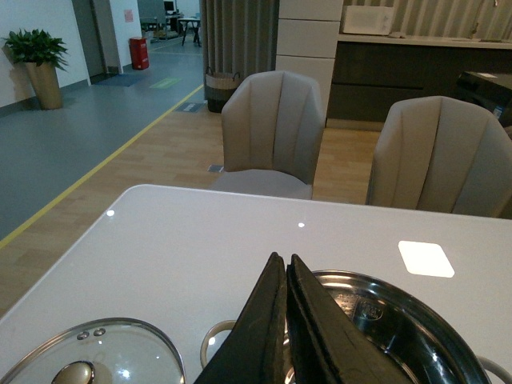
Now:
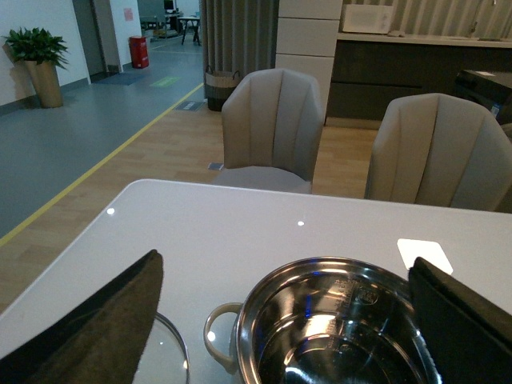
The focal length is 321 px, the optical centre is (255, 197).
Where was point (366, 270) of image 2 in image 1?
[373, 285]
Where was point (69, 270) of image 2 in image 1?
[64, 280]
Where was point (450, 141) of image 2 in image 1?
[452, 144]
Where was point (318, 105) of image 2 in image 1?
[319, 107]
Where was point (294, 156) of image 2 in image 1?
[295, 159]
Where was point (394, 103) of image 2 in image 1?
[396, 106]
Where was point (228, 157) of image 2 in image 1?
[228, 160]
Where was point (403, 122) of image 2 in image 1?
[405, 126]
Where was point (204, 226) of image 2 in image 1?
[203, 233]
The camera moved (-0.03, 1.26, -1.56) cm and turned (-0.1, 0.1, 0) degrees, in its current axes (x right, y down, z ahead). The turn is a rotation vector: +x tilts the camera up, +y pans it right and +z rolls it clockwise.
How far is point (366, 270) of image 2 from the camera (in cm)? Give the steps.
In image 1: (373, 285)
Lens distortion: small
Without the rotation = (373, 285) rotated by (0.1, -0.1, 0) degrees = (372, 284)
Shift in y = 284 − 270 = 14 px
Pixels from centre = 284 − 197 = 87 px
Depth = (focal length × move down − pixels from centre × move ahead) / shift = (321 × 1.26 − 87 × (-1.56)) / 14 = (404.46 − (-135.72)) / 14 = 540.18 / 14 = 38.6 cm
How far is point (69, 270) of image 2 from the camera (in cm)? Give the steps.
In image 1: (64, 280)
Lens distortion: small
Without the rotation = (64, 280) rotated by (0.1, -0.1, 0) degrees = (63, 279)
Shift in y = 279 − 270 = 9 px, too small to triangulate
Estimated depth ≈ 57.7 cm
